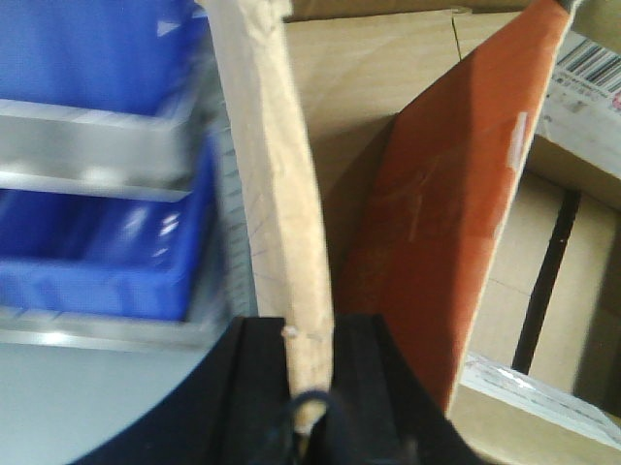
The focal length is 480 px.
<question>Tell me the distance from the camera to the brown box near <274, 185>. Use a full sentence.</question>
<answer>In this image, the depth of the brown box near <274, 185> is roughly 9.6 cm.</answer>
